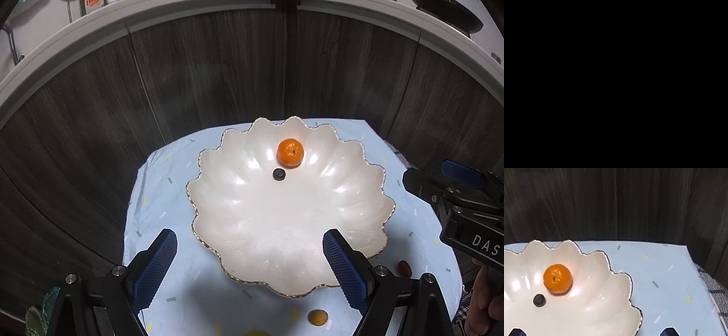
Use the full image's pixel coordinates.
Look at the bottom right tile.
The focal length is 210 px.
Question: Depth reading at the light blue cloth near column 673, row 299? (Unit: meters) Leave out the unit.
Answer: 0.317

Question: i wonder if the mandarin near column 557, row 278 is wider than 0.07 m
True or false?
Answer: False.

Question: What's the spatial distance between the blueberry near column 539, row 300 and the checked towel near column 721, row 309? (Unit: meters) Leave out the unit.
Answer: 0.303

Question: How far does the camera sit from the checked towel near column 721, row 309? (Unit: meters) Leave out the unit.
Answer: 0.293

